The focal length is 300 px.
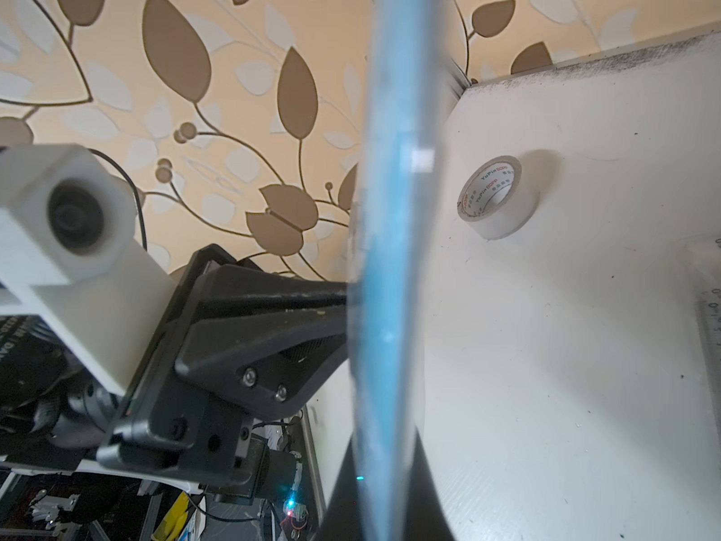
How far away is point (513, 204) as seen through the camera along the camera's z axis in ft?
1.161

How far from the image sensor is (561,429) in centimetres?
24.5

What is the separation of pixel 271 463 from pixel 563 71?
70.5 cm

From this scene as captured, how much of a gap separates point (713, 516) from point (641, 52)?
423mm

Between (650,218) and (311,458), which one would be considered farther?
(311,458)

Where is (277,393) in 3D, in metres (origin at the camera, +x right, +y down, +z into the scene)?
(-0.039, 0.054, 0.148)

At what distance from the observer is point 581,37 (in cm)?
40.1

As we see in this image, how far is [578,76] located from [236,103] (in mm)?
577

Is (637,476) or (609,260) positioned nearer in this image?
(637,476)

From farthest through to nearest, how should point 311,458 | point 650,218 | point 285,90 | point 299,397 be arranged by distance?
point 285,90, point 311,458, point 650,218, point 299,397

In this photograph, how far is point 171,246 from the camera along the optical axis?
64.3cm

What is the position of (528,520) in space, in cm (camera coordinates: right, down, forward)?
(13.6, 18.9, 24.0)

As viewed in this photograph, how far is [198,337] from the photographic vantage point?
12.9 centimetres

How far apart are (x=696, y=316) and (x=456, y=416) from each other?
22.1 centimetres

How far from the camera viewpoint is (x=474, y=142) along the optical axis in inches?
20.55

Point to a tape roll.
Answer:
[495, 197]

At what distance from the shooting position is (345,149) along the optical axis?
691 millimetres

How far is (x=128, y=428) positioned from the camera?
0.120 m
